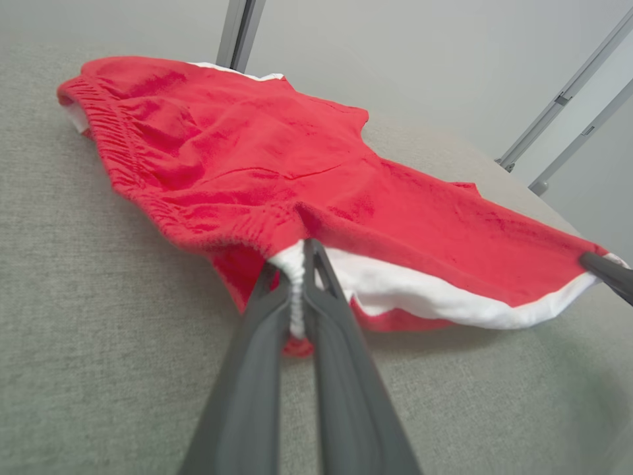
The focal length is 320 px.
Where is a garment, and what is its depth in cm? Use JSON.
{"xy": [253, 152], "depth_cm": 21.9}
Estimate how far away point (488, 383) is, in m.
0.20
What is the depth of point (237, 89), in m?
0.29
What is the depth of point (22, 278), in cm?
12.6
